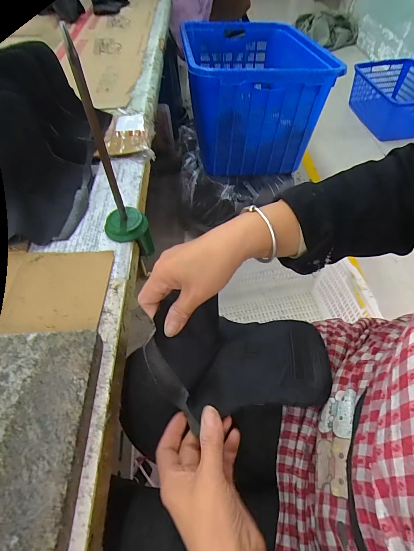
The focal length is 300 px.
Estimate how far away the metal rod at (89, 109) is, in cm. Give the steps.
Edges: (62, 21), (124, 220)
True span ≈ 24.7 cm
Span in pixels = √((124 − 62)² + (220 − 21)²) = 208 px
Depth = focal length × true span / span in pixels = 300 × 24.7 / 208 = 35.6 cm
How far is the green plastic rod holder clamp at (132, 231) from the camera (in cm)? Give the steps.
Edges: (104, 224), (154, 248)
True span ≈ 8.4 cm
Span in pixels = √((154 − 104)² + (248 − 224)²) = 55 px
Depth = focal length × true span / span in pixels = 300 × 8.4 / 55 = 45.8 cm
